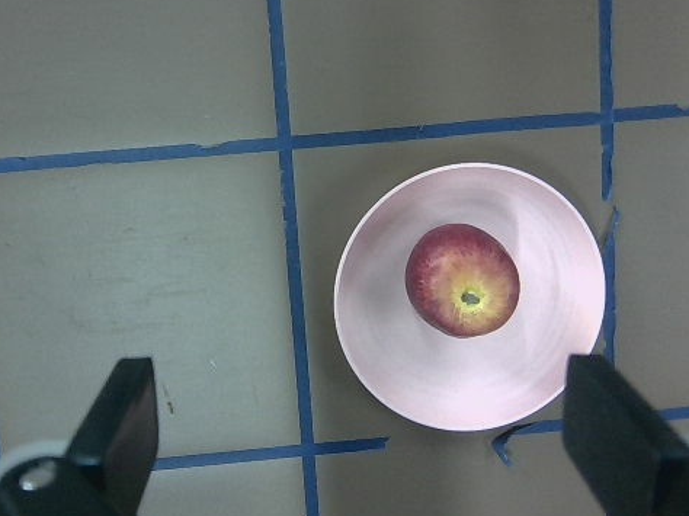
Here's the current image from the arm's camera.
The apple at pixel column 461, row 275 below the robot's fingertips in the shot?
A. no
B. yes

A

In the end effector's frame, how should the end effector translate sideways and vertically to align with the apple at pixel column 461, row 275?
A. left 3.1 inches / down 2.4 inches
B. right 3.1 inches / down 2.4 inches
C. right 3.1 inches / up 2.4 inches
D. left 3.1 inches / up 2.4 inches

B

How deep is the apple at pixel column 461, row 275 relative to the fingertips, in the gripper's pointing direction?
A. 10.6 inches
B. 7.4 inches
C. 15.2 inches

A

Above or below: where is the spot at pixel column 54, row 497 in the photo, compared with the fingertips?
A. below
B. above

A

